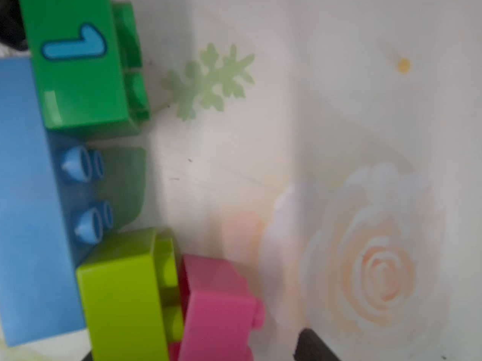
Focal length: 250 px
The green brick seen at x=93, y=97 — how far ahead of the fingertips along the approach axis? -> 0.5 centimeters
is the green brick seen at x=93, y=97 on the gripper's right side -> no
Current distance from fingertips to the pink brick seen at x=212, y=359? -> 1.8 centimeters
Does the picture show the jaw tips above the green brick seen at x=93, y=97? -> no
